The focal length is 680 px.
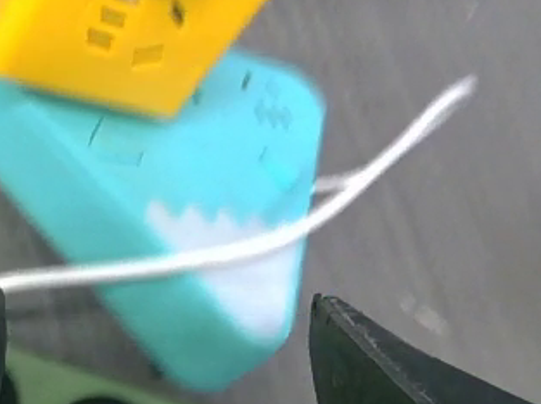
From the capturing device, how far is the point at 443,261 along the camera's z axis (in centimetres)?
30.2

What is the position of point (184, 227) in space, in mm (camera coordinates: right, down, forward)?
(-23, 7, 175)

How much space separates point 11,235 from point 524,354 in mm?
216

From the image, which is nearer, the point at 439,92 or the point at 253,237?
the point at 253,237

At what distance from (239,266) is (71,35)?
71 millimetres

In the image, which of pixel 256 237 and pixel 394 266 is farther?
pixel 394 266

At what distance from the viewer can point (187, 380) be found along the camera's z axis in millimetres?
179

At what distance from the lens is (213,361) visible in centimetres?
17.3

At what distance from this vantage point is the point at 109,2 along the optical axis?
149 millimetres

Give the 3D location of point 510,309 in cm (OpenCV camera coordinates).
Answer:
(10.2, 4.7, 30.6)

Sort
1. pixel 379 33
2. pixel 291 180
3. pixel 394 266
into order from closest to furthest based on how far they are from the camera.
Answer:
pixel 291 180, pixel 394 266, pixel 379 33

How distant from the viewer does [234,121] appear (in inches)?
8.54

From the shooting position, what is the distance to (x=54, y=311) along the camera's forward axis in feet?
0.73

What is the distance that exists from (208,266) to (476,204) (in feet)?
0.61

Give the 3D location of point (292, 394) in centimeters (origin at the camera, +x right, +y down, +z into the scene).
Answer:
(0.8, 7.1, 24.9)

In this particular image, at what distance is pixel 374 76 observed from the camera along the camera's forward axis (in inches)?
12.95

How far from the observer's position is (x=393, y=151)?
31.0 centimetres

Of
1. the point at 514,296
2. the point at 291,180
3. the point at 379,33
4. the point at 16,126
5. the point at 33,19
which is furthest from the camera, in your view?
the point at 379,33

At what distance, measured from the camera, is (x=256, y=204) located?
198mm

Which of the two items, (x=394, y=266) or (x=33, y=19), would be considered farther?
(x=394, y=266)

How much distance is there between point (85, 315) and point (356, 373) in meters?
0.14

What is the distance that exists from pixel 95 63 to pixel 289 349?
0.14 metres

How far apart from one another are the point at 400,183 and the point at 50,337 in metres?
0.17
